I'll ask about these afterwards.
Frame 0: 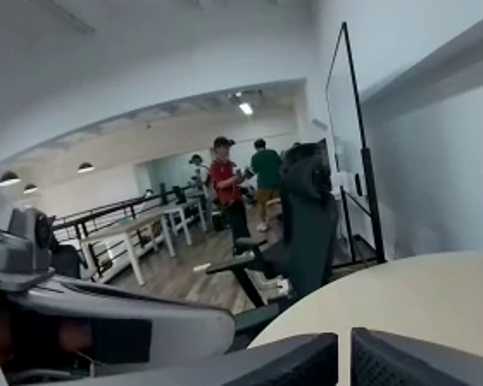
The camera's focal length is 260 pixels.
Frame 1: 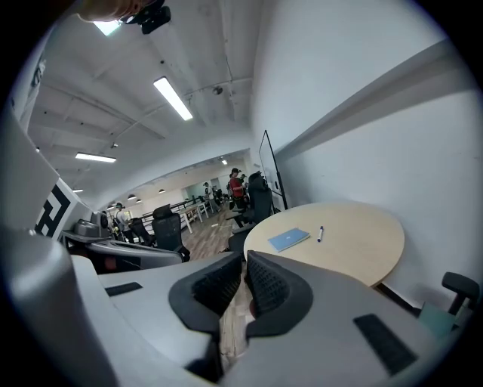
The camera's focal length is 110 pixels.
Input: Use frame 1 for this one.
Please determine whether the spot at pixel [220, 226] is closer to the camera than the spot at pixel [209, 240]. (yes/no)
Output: no
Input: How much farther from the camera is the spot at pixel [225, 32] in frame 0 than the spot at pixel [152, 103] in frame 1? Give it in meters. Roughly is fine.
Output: 1.5 meters
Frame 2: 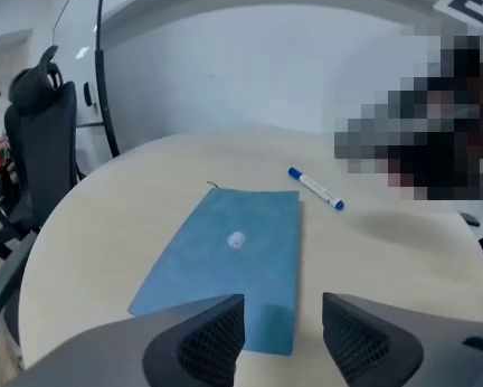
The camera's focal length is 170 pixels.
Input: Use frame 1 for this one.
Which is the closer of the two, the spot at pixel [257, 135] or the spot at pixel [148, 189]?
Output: the spot at pixel [257, 135]
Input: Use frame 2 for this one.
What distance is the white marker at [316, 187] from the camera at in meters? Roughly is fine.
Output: 0.3 meters
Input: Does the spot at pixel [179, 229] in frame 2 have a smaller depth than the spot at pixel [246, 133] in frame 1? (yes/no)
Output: yes
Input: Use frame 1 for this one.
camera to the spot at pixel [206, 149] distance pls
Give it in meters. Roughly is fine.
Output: 3.4 meters
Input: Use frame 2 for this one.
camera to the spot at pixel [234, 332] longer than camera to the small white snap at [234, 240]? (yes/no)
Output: no
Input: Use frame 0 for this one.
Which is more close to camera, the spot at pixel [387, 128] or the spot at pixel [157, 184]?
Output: the spot at pixel [387, 128]
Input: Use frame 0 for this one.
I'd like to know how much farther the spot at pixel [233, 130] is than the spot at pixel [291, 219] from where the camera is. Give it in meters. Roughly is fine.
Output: 4.0 meters
